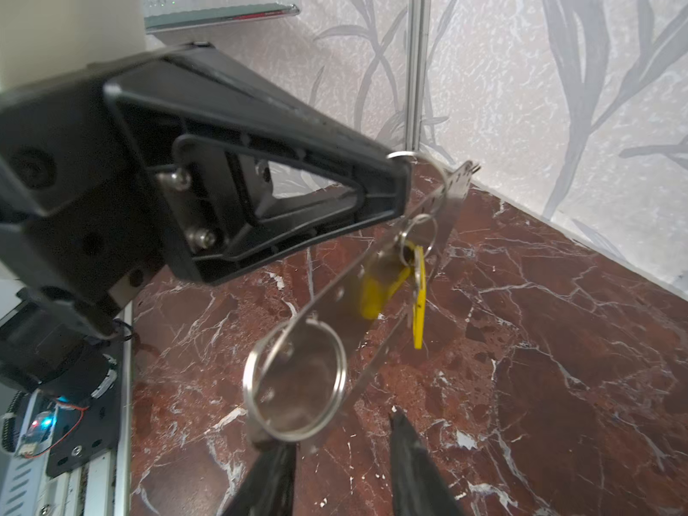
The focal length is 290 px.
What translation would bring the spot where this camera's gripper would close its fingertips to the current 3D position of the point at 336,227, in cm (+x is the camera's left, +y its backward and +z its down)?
(0.0, -0.3, -6.1)

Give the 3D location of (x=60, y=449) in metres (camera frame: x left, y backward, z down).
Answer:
(0.333, -0.333, 0.211)

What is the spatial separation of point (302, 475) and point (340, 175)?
0.324m

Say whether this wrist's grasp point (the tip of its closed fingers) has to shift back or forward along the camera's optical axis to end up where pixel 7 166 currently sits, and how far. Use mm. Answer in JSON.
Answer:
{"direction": "back", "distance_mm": 37}

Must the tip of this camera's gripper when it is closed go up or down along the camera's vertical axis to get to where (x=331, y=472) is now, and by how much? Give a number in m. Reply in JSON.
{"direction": "down", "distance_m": 0.159}

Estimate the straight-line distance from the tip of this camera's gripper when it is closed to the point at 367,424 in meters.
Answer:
0.270

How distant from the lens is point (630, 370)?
0.345 m

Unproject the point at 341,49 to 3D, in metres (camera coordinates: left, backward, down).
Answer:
(0.007, -0.624, -0.418)

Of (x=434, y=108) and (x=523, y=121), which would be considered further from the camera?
(x=434, y=108)

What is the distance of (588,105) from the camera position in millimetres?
457

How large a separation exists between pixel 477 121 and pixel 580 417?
0.539 metres

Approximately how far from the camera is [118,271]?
0.088 m

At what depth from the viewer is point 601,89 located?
43.6cm

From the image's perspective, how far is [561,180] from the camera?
527 millimetres

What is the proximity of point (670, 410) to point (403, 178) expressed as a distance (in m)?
0.437

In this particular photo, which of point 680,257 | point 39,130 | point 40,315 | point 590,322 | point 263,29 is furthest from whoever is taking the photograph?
point 263,29

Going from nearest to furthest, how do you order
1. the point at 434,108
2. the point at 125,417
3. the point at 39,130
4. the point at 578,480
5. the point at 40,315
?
the point at 39,130 → the point at 578,480 → the point at 40,315 → the point at 125,417 → the point at 434,108

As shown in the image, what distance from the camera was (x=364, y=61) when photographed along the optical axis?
2.166 feet

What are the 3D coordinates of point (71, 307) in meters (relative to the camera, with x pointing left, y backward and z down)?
(0.078, -0.081, 0.013)

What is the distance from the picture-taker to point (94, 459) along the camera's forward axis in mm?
330

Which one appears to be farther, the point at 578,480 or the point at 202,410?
the point at 202,410

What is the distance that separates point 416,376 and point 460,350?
0.228 ft

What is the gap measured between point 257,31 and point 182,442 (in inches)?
24.83

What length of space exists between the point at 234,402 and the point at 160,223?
0.333 m

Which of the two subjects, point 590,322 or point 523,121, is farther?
point 523,121

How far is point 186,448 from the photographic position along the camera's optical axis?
33.1cm

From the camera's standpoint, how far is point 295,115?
0.085 meters
